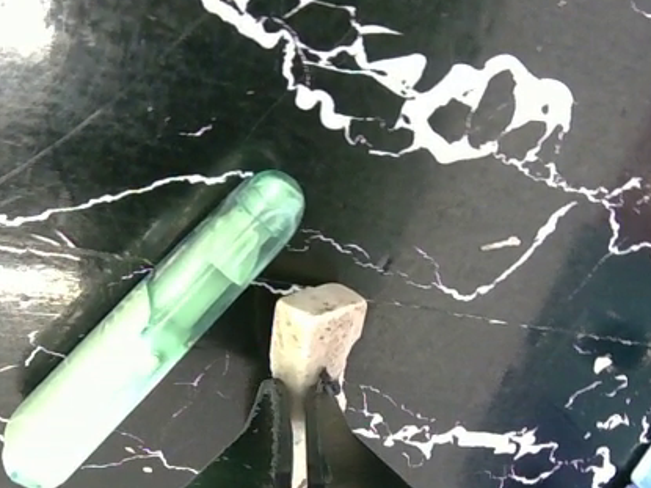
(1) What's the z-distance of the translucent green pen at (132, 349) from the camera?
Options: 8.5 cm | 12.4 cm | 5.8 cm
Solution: 12.4 cm
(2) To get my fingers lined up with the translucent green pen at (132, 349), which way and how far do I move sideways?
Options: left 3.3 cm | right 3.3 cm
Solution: left 3.3 cm
